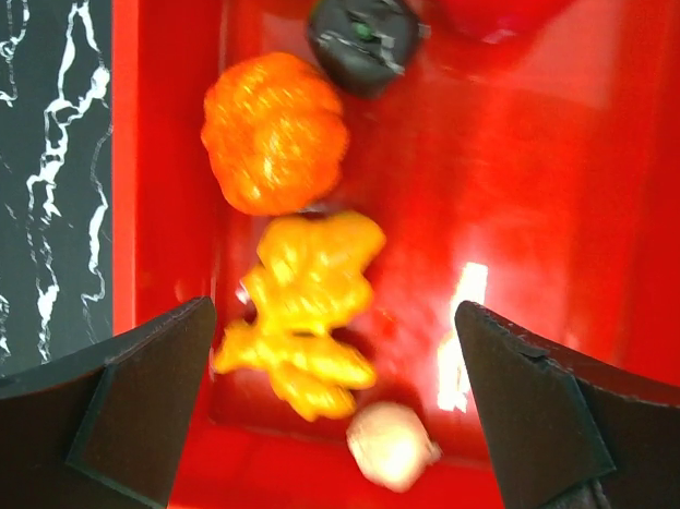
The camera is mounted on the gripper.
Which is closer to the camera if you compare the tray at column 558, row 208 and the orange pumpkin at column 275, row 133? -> orange pumpkin
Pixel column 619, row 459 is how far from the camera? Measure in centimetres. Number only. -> 6.2
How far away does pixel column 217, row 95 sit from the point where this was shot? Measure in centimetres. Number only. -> 21.1
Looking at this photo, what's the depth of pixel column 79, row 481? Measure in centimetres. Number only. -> 7.4
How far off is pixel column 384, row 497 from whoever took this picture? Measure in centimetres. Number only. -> 24.0
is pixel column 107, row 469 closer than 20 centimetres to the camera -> Yep
